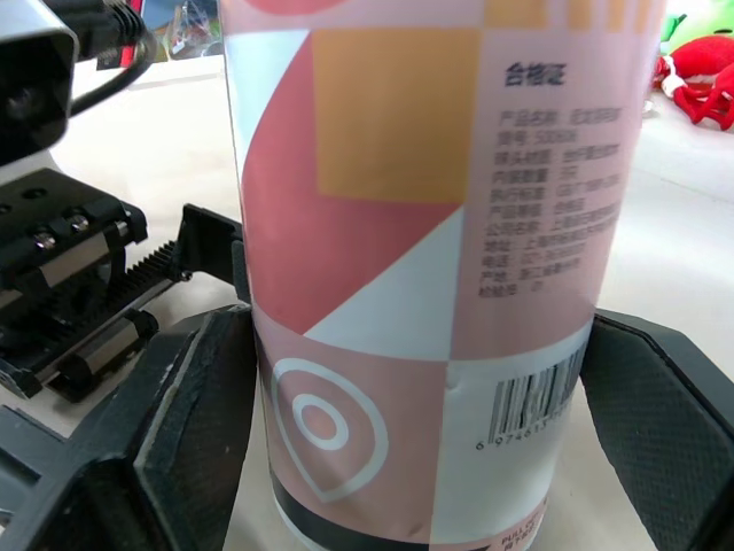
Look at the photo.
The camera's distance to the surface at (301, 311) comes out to 6.8 centimeters.
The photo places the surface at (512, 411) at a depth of 6.9 centimeters.
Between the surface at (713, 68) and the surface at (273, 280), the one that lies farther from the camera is the surface at (713, 68).
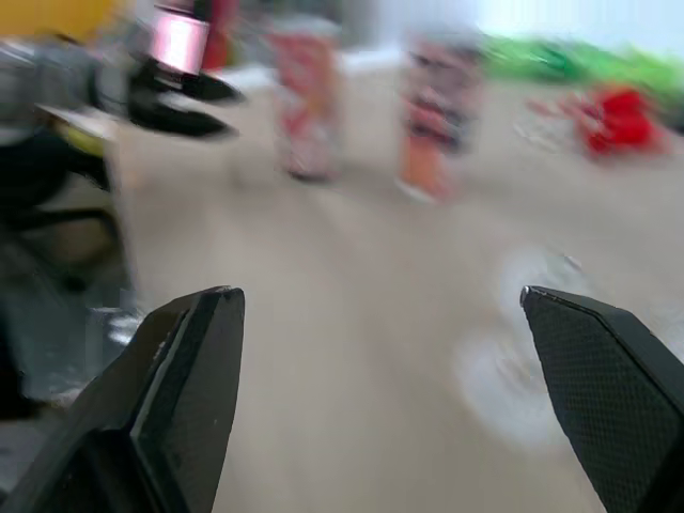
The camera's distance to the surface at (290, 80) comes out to 41.6 centimeters.
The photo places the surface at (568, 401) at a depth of 8.3 centimeters.
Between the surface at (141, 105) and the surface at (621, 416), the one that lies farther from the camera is the surface at (141, 105).
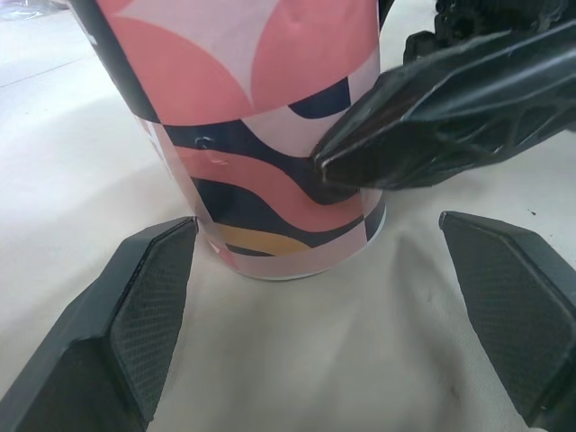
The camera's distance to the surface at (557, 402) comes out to 6.0 centimeters.
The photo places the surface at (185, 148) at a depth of 8.0 centimeters.
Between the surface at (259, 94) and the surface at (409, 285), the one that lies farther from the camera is the surface at (409, 285).
